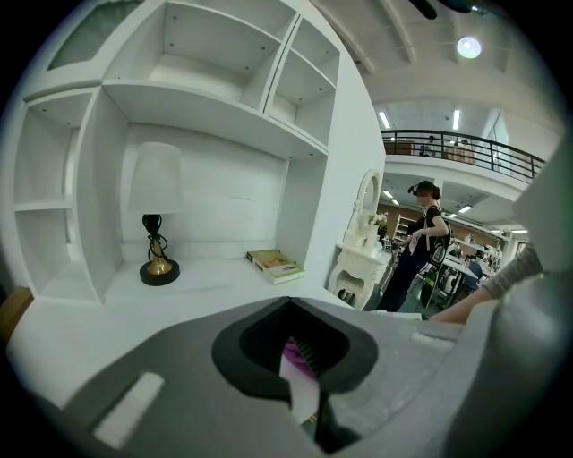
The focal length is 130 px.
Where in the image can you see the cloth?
(292, 354)

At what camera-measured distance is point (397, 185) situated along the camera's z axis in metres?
3.686

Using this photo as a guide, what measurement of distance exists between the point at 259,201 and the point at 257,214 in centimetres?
6.0

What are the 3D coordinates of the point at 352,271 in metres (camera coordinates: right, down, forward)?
(0.569, 0.367, 1.116)

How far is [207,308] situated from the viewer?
295 mm

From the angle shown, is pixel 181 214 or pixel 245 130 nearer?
pixel 245 130

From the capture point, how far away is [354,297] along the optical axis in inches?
50.04

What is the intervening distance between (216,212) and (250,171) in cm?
22.8

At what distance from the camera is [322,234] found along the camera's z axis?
3.341 ft

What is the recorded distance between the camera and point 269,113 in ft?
0.947

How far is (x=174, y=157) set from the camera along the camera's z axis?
254mm

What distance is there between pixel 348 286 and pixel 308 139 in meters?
1.264

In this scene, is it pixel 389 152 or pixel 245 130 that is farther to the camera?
pixel 389 152

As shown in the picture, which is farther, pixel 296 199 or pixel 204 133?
pixel 296 199

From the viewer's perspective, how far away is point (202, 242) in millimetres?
495

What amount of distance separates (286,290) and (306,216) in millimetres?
301

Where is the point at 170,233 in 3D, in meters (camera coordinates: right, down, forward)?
(-0.446, 0.013, 0.417)

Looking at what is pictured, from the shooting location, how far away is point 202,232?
49.6 centimetres
